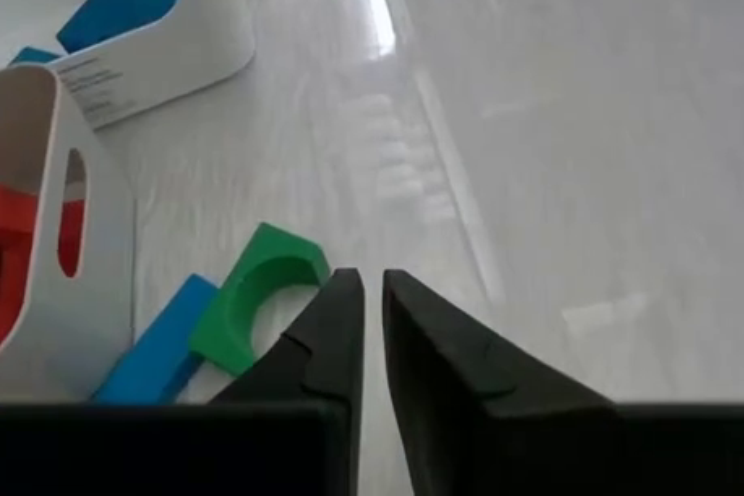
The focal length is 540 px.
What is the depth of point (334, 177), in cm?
27.2
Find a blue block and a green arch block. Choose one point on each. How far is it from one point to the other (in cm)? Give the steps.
Blue block: at (153, 372), depth: about 22.0 cm
Green arch block: at (282, 261), depth: about 22.4 cm
Offset in the image plane: about 7.0 cm
Depth offset = 22.4 - 22.0 = 0.4 cm
Distance = sqrt(offset in the image plane^2 + depth offset^2) = sqrt(7.0^2 + 0.4^2) = 7.0 cm
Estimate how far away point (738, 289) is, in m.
0.21
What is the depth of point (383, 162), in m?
0.27
